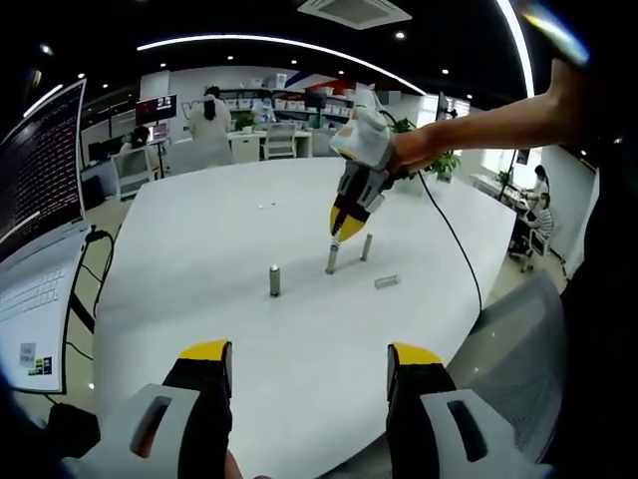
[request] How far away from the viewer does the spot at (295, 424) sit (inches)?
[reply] 6.7 inches from the camera.
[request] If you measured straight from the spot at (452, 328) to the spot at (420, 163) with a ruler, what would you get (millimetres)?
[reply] approx 279 millimetres
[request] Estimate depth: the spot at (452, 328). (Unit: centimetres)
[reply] 28.6 centimetres.
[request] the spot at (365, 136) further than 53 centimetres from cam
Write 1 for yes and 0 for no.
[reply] 0
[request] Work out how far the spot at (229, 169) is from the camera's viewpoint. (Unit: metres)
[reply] Maybe 0.943 metres.
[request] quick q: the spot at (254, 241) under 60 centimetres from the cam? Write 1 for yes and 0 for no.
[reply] 1
